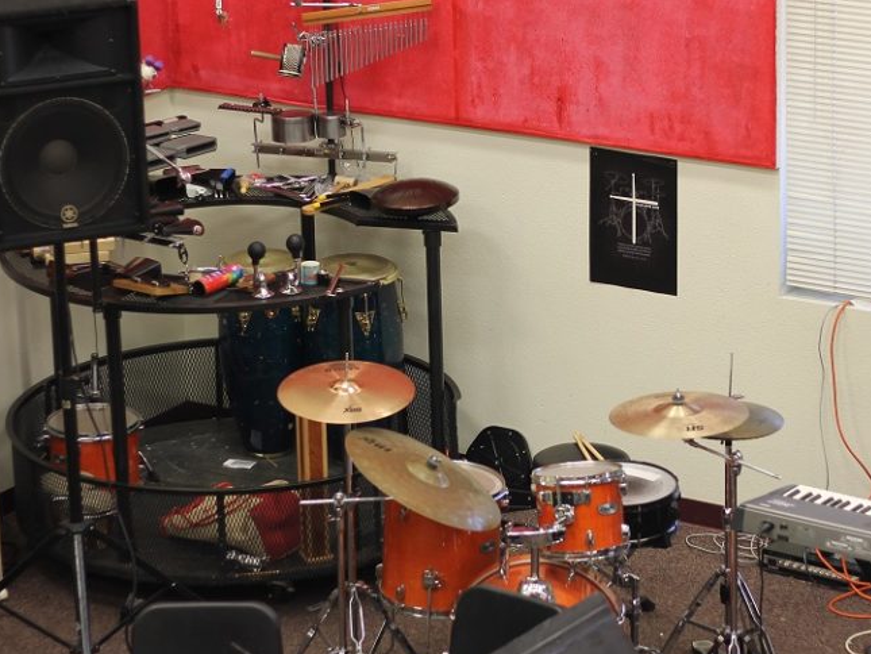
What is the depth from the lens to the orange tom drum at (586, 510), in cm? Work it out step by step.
Edges: (580, 461), (580, 560)
Real size parallel to the image plane ~ 30.1 cm
Apparent size = 560 - 461 = 99 px
Focal length ~ 1840 px
Distance = focal length * real size / apparent size = 1840 * 30.1 / 99 = 559.4 cm
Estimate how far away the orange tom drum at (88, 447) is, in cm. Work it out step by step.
Edges: (44, 439), (140, 439)
Real size parallel to the image plane ~ 34.6 cm
Apparent size = 140 - 44 = 96 px
Distance = focal length * real size / apparent size = 1840 * 34.6 / 96 = 663.2 cm
